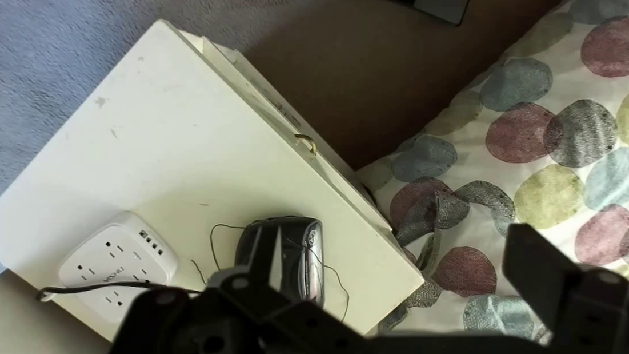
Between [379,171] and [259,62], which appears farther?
[259,62]

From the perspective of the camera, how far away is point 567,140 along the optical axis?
2.660 ft

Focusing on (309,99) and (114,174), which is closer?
(114,174)

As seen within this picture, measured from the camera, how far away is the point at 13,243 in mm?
522

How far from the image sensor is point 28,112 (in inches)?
45.83

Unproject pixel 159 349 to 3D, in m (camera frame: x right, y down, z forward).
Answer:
(-0.033, 0.037, 0.089)

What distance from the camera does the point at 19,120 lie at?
116.8 cm

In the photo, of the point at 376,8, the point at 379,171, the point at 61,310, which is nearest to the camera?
the point at 61,310

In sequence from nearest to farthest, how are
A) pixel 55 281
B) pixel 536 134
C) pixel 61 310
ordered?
pixel 55 281 < pixel 61 310 < pixel 536 134

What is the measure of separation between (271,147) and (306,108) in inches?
26.37

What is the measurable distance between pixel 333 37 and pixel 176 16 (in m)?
0.412

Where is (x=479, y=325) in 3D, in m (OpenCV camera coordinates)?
(0.254, 0.230, 0.640)

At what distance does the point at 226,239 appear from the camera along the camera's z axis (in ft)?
1.723

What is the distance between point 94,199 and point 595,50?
3.012ft

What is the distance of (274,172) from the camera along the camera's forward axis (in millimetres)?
507

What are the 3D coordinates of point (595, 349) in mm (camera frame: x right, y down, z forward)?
(55, 34, 81)

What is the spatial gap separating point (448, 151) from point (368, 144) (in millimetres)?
314

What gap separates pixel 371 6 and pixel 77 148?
83.7cm

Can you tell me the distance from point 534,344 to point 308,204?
429mm

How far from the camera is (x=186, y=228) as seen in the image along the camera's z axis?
20.47 inches

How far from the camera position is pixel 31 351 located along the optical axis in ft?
1.712

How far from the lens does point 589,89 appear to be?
2.675ft

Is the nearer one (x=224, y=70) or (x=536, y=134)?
(x=224, y=70)
